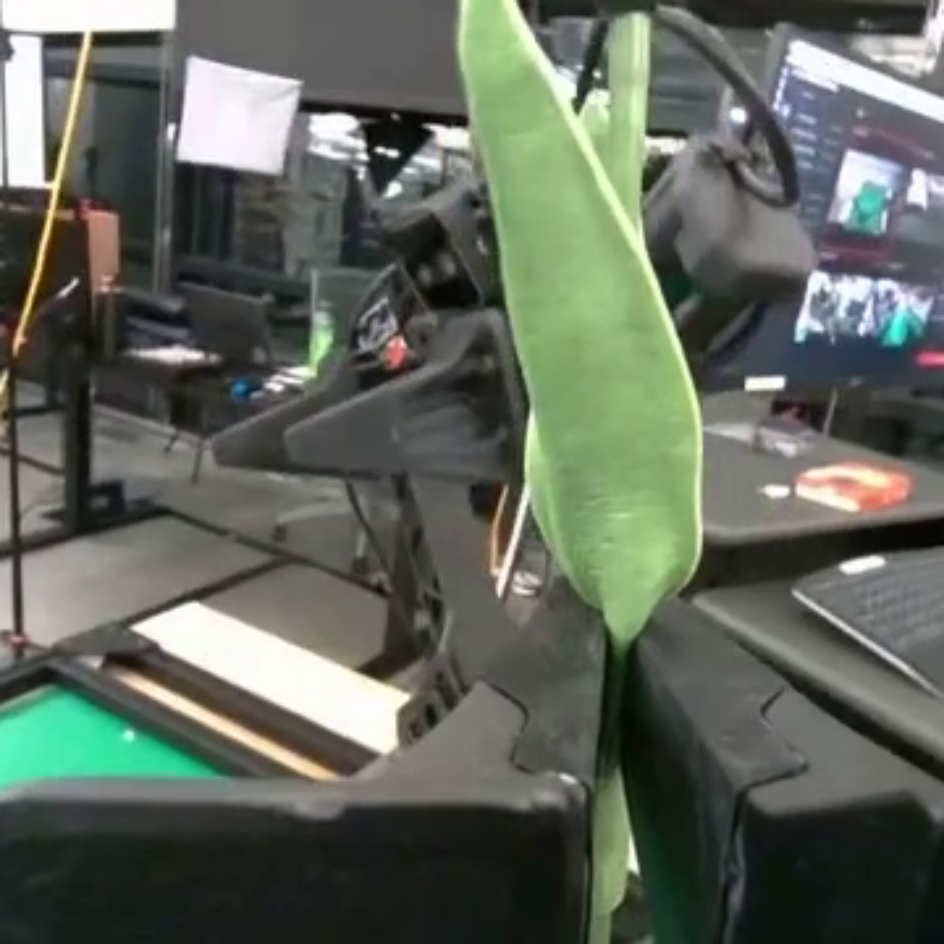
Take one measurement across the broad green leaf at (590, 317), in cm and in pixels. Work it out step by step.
Real span: about 1.8 cm
Opposite edges: (512, 330), (665, 305)
Apparent span = sqrt((665 - 512)^2 + (330 - 305)^2) = 155 px
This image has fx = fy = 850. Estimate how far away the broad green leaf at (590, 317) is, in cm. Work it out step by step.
Depth = focal length * real span / apparent span = 850 * 1.8 / 155 = 9.9 cm
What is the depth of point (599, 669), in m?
0.08
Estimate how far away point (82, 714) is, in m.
0.64
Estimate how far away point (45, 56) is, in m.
3.68
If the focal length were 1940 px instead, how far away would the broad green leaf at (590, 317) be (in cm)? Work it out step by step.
Depth = focal length * real span / apparent span = 1940 * 1.8 / 155 = 22.5 cm
